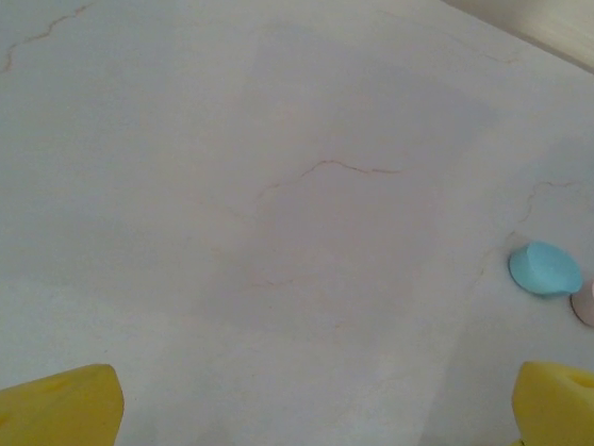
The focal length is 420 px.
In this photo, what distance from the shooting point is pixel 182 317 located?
243mm

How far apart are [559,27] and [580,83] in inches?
3.12

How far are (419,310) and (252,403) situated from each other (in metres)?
0.137

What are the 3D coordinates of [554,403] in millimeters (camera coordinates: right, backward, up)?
(45, -70, -31)

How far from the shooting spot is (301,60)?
370 millimetres

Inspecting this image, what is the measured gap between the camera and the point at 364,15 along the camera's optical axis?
432 mm

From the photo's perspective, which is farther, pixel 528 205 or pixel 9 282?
pixel 528 205

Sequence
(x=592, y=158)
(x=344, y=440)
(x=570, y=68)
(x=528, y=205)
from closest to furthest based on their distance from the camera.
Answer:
(x=344, y=440), (x=528, y=205), (x=592, y=158), (x=570, y=68)

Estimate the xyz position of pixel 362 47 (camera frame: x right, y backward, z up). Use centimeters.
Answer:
(6.4, -40.9, 17.2)

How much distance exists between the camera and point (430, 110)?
40.4 cm

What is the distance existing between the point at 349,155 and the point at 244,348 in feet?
0.578

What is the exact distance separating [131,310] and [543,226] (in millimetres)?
365

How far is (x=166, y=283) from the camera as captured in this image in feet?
0.813

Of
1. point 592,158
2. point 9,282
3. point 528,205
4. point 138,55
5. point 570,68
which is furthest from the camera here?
point 570,68

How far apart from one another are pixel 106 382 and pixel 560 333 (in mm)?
367

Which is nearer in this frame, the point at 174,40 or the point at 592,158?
the point at 174,40

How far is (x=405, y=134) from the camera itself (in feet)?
1.232

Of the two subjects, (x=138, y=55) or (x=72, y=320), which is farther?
(x=138, y=55)

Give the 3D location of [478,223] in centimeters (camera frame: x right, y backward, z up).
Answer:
(15.9, -36.0, 0.0)

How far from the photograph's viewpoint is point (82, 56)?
0.294 metres

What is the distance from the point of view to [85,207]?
25.1 centimetres

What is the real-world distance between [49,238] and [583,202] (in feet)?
1.582

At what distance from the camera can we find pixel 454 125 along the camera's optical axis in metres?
0.407
